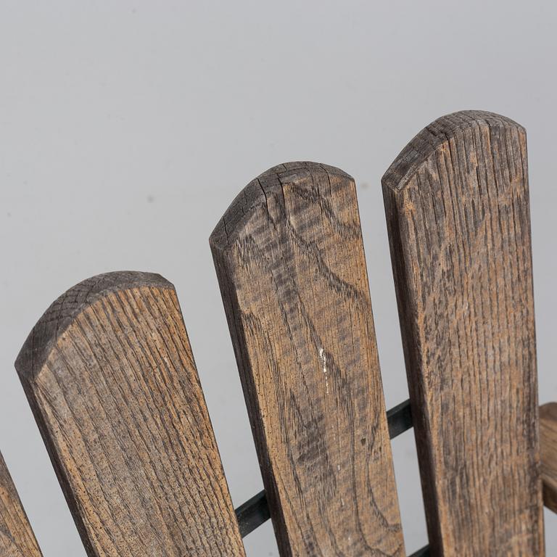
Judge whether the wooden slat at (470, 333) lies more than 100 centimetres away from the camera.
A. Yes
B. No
B
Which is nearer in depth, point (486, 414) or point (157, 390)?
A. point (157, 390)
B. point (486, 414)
A
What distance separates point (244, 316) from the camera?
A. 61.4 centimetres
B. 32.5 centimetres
A
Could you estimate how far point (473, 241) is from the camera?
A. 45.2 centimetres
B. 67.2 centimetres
B
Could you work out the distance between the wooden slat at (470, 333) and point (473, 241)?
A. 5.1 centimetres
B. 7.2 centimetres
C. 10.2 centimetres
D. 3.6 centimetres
A
